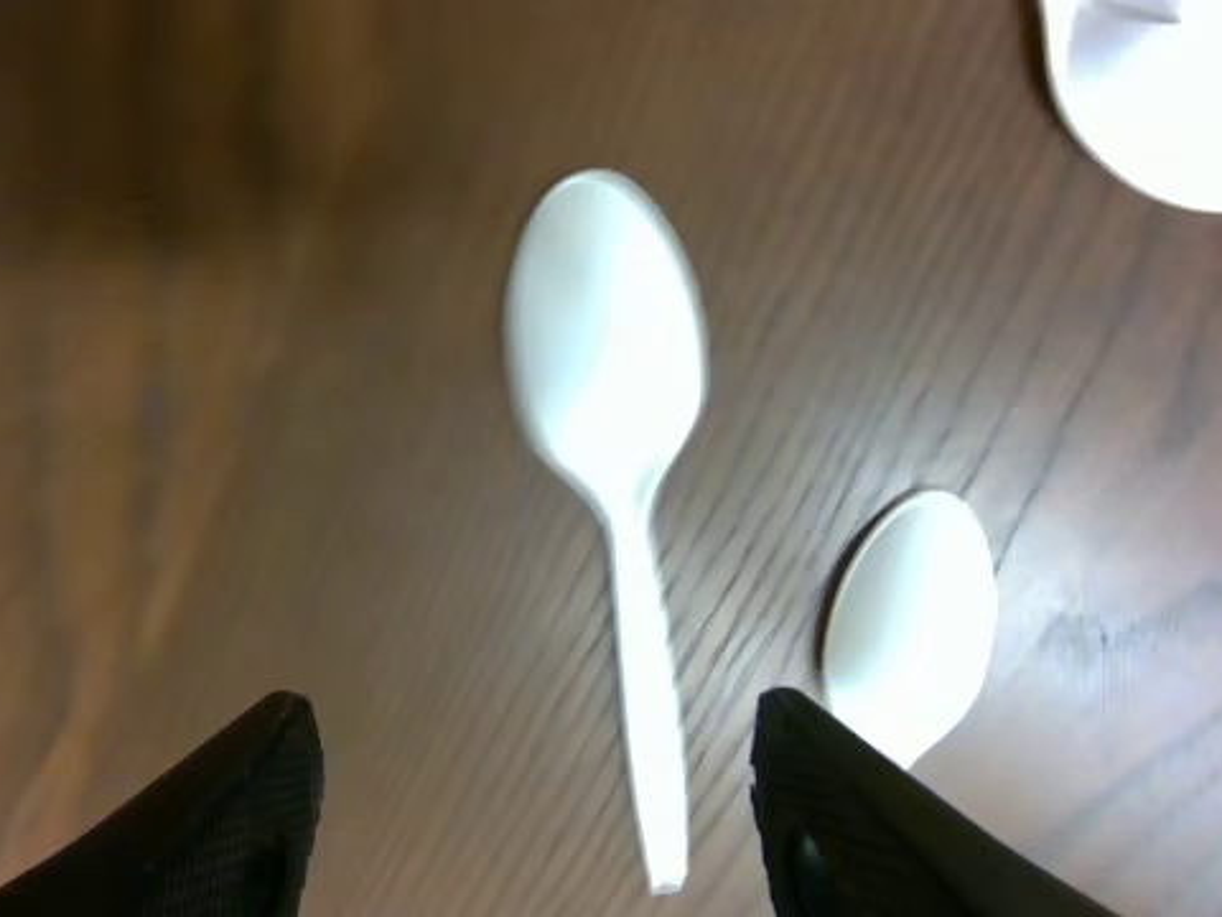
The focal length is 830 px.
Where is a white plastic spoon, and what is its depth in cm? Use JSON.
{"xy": [917, 594], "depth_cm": 18.0}
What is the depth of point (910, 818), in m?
0.064
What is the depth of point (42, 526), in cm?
18.3
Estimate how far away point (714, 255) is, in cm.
16.2
